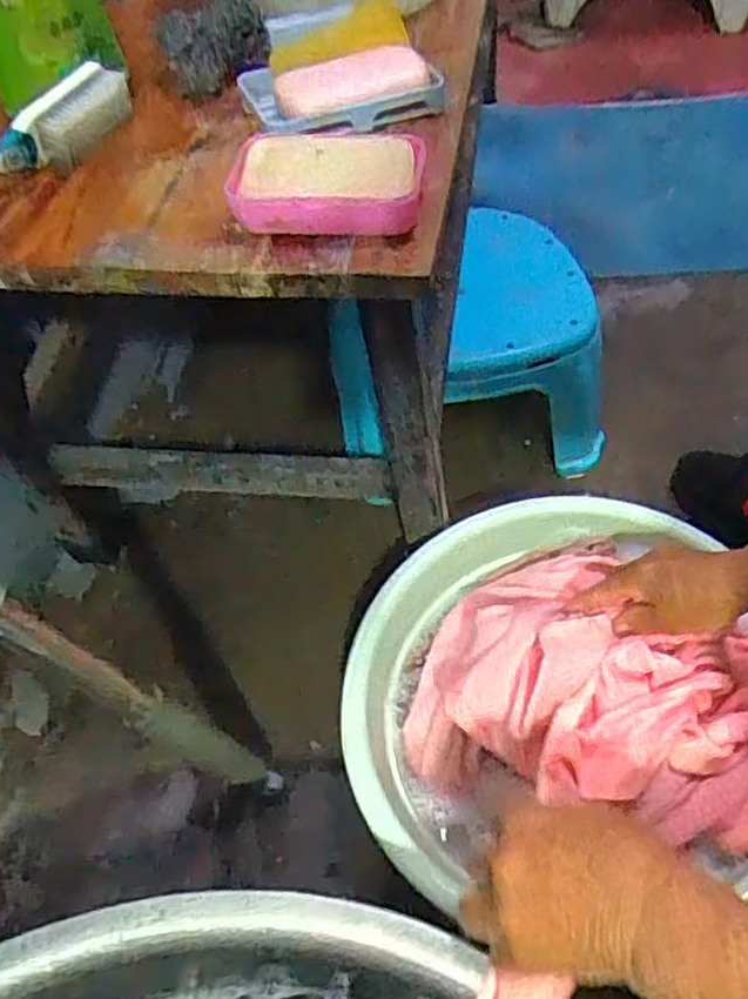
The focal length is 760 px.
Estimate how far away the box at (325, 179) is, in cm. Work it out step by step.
Edges: (225, 185), (422, 185)
True span: about 11.6 cm
Span in pixels = 422 - 225 = 197 px
Depth = focal length * true span / span in pixels = 760 * 11.6 / 197 = 44.8 cm
